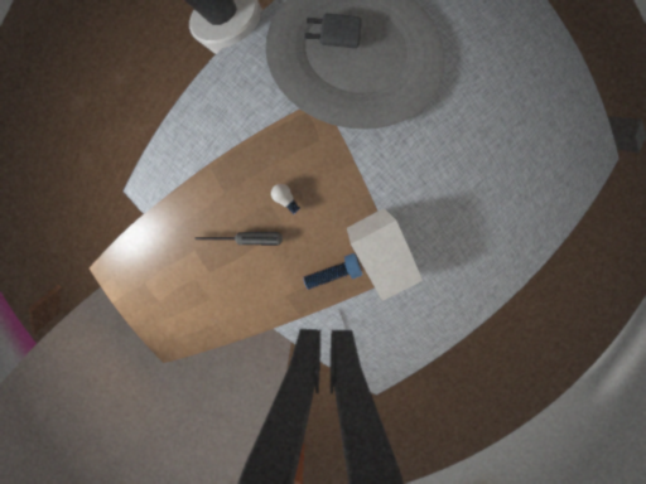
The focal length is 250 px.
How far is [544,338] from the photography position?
57.09 inches

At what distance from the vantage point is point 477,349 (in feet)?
4.69

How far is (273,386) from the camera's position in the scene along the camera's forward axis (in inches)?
27.07

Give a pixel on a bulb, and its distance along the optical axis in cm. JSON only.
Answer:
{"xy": [284, 197], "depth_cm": 27.9}

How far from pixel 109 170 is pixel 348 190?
4.707 ft

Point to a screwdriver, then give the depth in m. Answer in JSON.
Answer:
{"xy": [251, 238], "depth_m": 0.301}

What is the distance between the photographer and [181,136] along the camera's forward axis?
269mm

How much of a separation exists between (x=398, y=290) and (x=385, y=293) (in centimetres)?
1.5

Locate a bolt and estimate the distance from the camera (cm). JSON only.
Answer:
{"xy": [334, 272], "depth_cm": 31.3}

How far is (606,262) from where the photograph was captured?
1.20 meters

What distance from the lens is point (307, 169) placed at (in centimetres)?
28.8

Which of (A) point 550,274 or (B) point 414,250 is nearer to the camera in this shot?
(B) point 414,250

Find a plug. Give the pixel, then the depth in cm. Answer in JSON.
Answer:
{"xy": [337, 30], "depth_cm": 20.6}

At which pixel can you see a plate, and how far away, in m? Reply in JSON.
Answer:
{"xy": [362, 73], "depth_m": 0.242}

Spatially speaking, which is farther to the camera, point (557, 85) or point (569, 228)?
point (569, 228)

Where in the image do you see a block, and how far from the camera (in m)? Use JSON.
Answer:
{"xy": [384, 253], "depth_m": 0.267}

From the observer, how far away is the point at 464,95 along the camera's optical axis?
0.25 meters

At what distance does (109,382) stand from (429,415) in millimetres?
2345

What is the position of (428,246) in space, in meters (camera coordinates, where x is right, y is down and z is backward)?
(0.143, 0.006, -0.323)

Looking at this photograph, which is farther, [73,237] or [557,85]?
[73,237]

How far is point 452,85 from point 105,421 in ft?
2.58

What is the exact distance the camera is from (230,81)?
0.809 ft

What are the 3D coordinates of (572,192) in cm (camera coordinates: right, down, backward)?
(44.3, -8.9, -28.4)
